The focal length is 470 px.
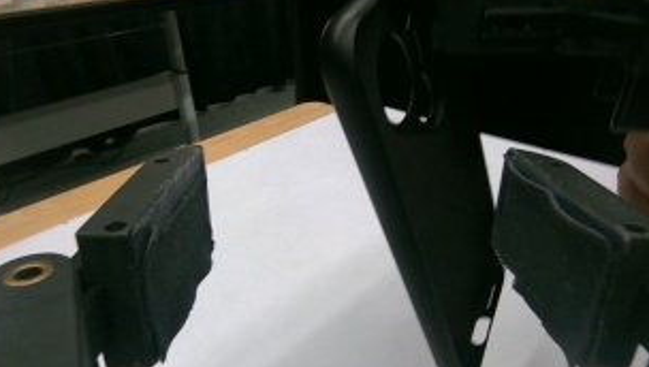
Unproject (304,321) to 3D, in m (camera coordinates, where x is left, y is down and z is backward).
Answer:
(0.013, 0.089, -0.295)

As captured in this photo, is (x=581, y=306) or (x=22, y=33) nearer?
(x=581, y=306)

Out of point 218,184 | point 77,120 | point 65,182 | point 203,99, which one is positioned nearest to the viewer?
point 218,184

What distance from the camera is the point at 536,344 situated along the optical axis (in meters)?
0.273

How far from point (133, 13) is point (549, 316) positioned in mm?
1179

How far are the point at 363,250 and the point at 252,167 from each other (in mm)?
179

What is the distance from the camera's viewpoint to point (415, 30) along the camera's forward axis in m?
0.165

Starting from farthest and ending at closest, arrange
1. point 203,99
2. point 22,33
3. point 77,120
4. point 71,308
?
point 203,99 > point 77,120 > point 22,33 > point 71,308

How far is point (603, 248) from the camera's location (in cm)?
7.4

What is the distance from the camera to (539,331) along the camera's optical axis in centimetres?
28.2

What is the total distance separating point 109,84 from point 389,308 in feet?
6.745

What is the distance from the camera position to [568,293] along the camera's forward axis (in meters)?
0.083

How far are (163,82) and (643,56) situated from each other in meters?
1.846

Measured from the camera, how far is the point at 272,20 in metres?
2.521

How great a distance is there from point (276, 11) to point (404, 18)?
8.306 ft

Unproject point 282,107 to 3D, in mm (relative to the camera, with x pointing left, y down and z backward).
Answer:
(222, -401, -2482)

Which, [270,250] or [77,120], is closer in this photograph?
[270,250]

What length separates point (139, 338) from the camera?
7.8cm

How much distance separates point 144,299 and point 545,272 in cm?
7.4

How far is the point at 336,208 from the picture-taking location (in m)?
0.411

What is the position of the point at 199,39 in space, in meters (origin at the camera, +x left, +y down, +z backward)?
(0.613, -0.705, -2.288)

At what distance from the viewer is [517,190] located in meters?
0.097

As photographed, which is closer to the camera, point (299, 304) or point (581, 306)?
point (581, 306)
